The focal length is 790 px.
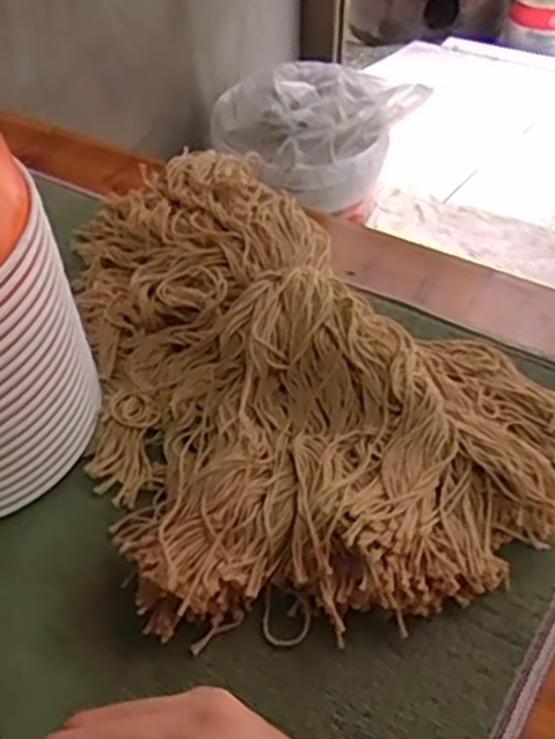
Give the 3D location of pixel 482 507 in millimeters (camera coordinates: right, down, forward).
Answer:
(108, 75, 433)

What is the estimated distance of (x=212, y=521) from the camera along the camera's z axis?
0.408 meters

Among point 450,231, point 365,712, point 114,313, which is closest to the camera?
point 365,712

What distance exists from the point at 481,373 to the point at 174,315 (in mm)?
192

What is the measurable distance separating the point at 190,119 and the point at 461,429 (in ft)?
3.803

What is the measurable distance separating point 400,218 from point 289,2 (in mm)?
501

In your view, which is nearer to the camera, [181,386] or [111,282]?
[181,386]

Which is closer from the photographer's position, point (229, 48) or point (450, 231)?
point (229, 48)

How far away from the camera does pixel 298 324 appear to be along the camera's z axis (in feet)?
1.483

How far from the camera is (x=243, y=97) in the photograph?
1.358 meters

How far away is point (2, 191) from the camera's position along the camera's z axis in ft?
1.193

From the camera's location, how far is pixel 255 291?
1.533 feet

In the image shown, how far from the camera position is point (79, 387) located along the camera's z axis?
46.3cm

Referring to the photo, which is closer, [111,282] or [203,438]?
[203,438]

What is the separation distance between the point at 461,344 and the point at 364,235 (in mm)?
138

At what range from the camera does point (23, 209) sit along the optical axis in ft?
1.265

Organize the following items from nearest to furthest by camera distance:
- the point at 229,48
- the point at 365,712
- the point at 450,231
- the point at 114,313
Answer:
the point at 365,712 < the point at 114,313 < the point at 229,48 < the point at 450,231

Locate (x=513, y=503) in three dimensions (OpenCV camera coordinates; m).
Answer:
(0.123, 0.071, 0.428)

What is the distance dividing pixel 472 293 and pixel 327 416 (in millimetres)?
191

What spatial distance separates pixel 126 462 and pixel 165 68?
1049 mm

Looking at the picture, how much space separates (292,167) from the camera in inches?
49.97

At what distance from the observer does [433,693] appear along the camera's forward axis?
38.5 cm

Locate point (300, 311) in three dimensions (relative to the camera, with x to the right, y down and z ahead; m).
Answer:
(0.012, -0.032, 0.452)
